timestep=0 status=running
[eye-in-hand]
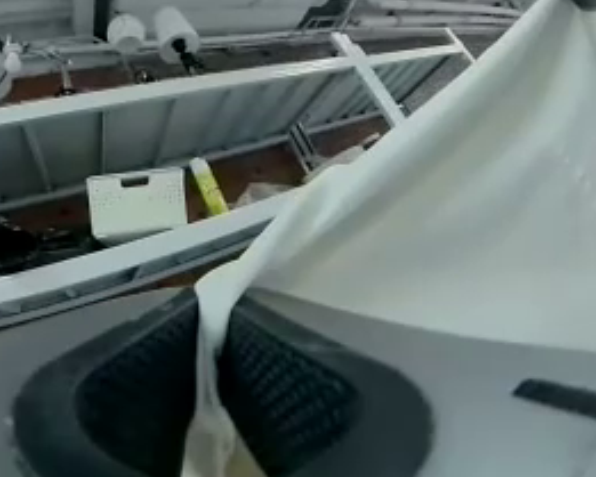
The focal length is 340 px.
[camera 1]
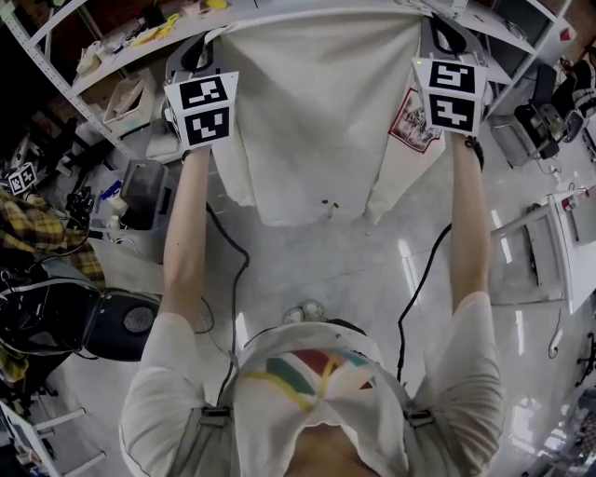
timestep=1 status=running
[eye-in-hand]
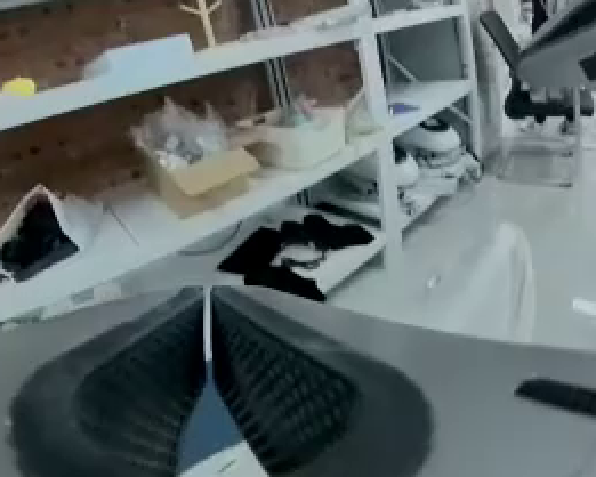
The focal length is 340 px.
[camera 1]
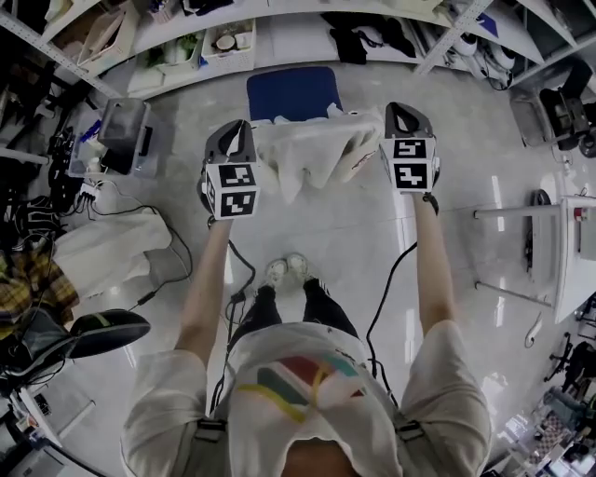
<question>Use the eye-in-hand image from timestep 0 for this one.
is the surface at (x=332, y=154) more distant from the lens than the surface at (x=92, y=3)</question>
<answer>yes</answer>
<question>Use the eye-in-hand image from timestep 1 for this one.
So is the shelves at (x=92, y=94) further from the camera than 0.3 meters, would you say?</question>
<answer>yes</answer>
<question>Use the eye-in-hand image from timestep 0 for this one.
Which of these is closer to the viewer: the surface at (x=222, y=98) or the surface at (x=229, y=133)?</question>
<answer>the surface at (x=222, y=98)</answer>
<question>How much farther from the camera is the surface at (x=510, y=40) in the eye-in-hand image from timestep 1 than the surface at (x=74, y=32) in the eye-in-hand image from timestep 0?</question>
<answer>0.541 meters</answer>
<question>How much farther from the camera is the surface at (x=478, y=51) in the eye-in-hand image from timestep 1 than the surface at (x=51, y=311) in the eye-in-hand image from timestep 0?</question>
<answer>0.801 meters</answer>
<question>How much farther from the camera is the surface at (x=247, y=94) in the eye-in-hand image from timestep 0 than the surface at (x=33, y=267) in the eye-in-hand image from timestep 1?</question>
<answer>0.419 meters</answer>
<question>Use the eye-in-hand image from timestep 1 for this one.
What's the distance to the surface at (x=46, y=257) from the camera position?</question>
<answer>0.712 meters</answer>
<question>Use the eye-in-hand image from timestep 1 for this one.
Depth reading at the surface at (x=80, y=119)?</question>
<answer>1.098 meters</answer>
